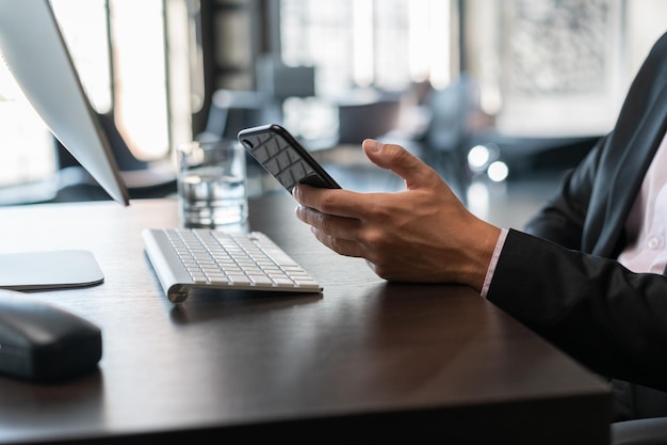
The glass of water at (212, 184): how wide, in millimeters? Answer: 88 millimeters
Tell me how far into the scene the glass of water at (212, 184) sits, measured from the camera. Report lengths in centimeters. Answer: 175.0 centimeters
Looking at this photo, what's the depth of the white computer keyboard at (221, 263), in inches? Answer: 50.6 inches
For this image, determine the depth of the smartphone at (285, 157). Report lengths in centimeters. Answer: 120.7 centimeters
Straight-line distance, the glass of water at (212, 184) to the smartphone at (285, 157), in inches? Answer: 21.8 inches
